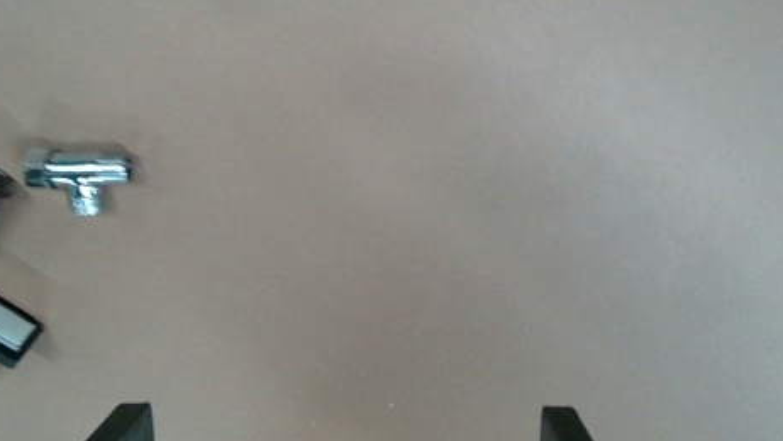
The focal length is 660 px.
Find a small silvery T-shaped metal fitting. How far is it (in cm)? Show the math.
Location: (83, 173)
Opposite edges: (26, 182), (126, 182)
Span in pixels = 126 - 26 = 100 px
Actual span ~ 5.7 cm
Distance from the camera = focal length * actual span / span in pixels = 660 * 5.7 / 100 = 37.6 cm
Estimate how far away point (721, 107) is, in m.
0.408
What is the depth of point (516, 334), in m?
0.468
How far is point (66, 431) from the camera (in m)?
0.482
